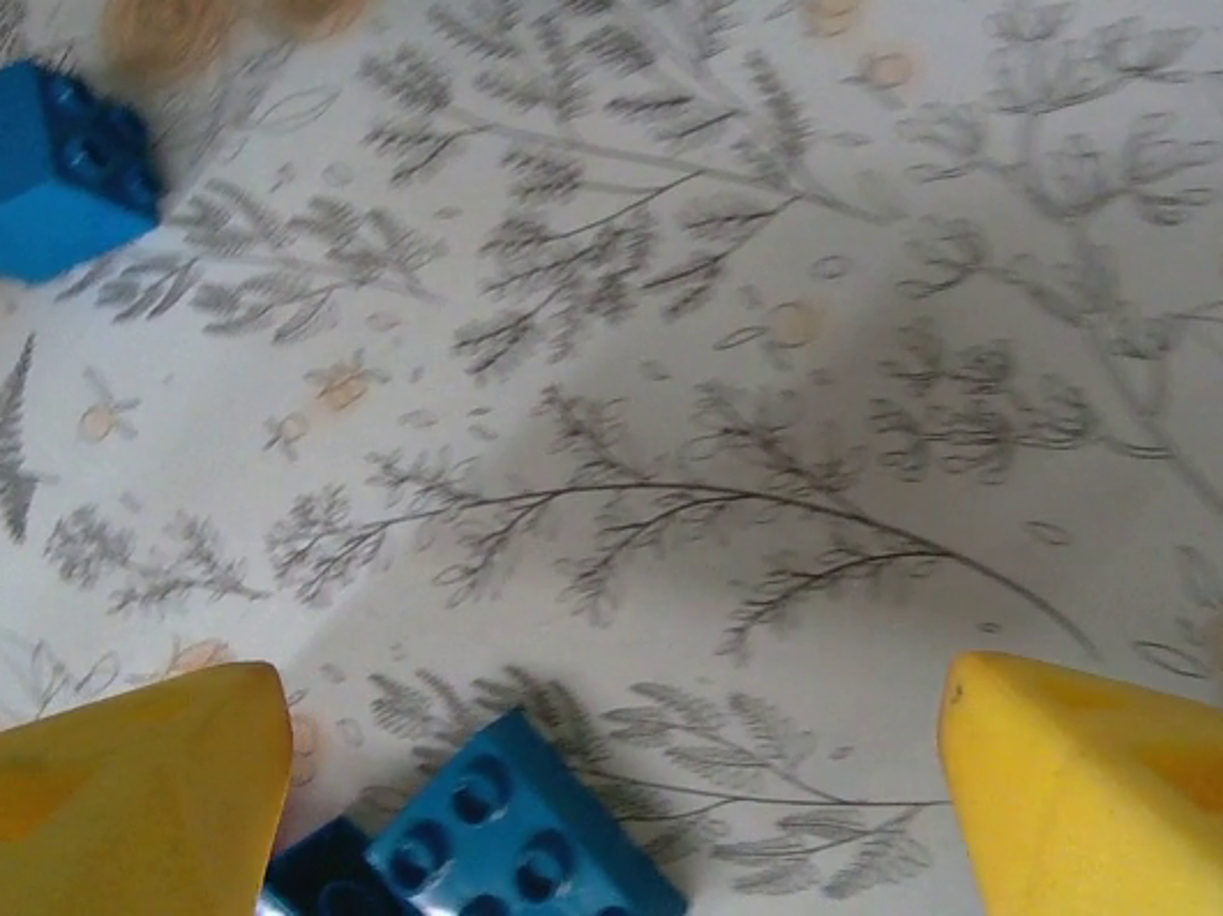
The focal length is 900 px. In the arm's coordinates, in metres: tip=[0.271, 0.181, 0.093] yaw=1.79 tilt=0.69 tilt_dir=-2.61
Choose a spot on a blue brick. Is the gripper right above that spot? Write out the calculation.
Blue brick: pixel (324, 875)
Spot straight below the gripper: (718, 638)
Gap right in the picture ≈ -0.070 m
Gap up in the picture ≈ -0.040 m
Picture right, in the arm's axes = (cos(yaw), sin(yaw)) = (cos(1.79), sin(1.79)) = (-0.217, 0.976)
Picture up, in the arm's axes = (-sin(yaw), cos(yaw)) = (-0.976, -0.217)
Move = gap right × picture right + gap up × picture up = -0.070 × (-0.217, 0.976) + (-0.040) × (-0.976, -0.217) = (0.054, -0.060) m
New position = tip + move = (0.271, 0.181) + (0.054, -0.060) = (0.325, 0.121) m
Length of the move = √(0.054² + (-0.060)²) = 0.081 m
Lined up (within 0.02 m)? 0.081 ≥ 0.02, so no
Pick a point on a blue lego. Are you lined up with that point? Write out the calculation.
Blue lego: pixel (26, 171)
Spot straight below the gripper: (718, 638)
Gap right in the picture ≈ -0.135 m
Gap up in the picture ≈ 0.096 m
Picture right, in the arm's axes = (cos(yaw), sin(yaw)) = (cos(1.79), sin(1.79)) = (-0.217, 0.976)
Picture up, in the arm's axes = (-sin(yaw), cos(yaw)) = (-0.976, -0.217)
Move = gap right × picture right + gap up × picture up = -0.135 × (-0.217, 0.976) + 0.096 × (-0.976, -0.217) = (-0.064, -0.153) m
New position = tip + move = (0.271, 0.181) + (-0.064, -0.153) = (0.207, 0.028) m
Length of the move = √((-0.064)² + (-0.153)²) = 0.166 m
Lined up (within 0.02 m)? 0.166 ≥ 0.02, so no
